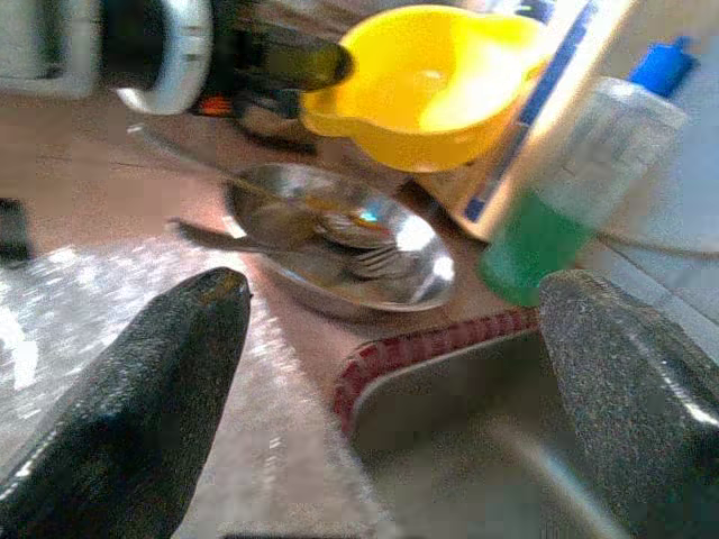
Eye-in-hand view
1. If I'm looking through this camera, how far away is the point at <472, 310>? No need to be exact.
roughly 33 cm
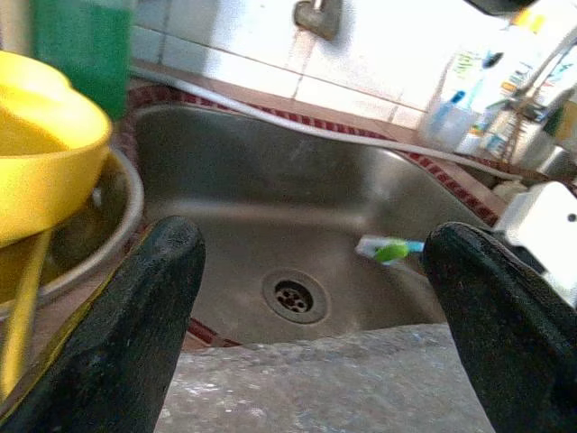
2. If I'm looking through this camera, how far away is the point at <402, 373>? No need to be exact.
roughly 16 cm
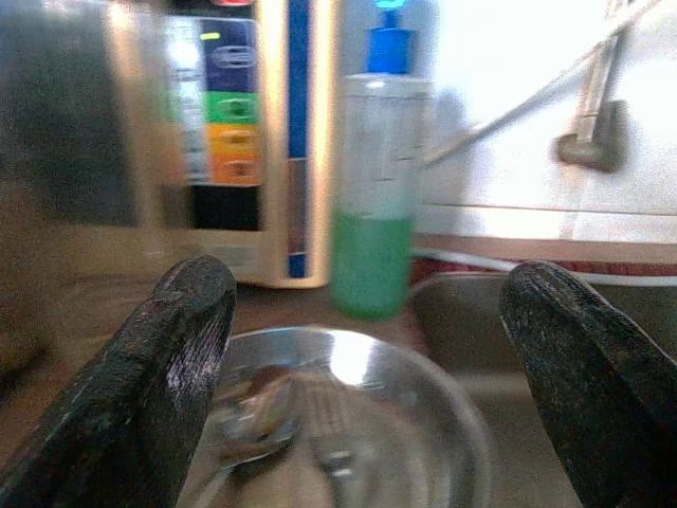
3. If I'm looking through this camera, how far away is the point at <439, 264>? No need to be exact.
roughly 43 cm
